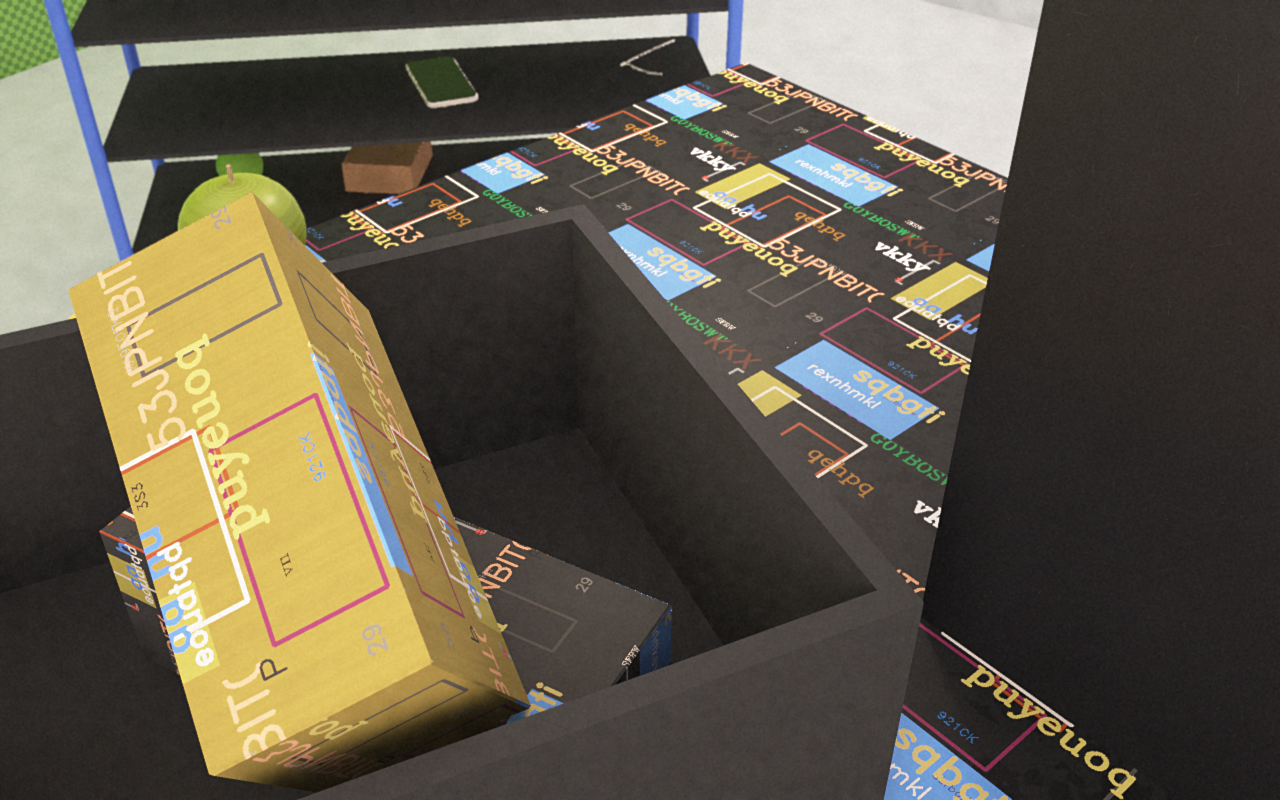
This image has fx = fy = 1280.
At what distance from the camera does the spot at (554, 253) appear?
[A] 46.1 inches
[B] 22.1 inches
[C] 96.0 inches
B
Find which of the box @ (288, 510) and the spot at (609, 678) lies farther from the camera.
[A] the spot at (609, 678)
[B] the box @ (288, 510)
A
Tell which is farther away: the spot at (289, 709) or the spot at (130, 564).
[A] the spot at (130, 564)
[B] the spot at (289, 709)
A
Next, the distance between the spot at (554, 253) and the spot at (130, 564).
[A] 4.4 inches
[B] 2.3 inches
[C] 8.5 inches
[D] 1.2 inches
C
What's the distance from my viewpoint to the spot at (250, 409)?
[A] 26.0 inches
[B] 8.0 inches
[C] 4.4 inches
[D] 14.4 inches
D
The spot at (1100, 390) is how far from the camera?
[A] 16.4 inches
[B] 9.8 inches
A
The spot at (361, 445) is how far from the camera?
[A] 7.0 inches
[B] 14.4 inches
B
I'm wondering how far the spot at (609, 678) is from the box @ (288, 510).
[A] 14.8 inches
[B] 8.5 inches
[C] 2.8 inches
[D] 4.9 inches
D
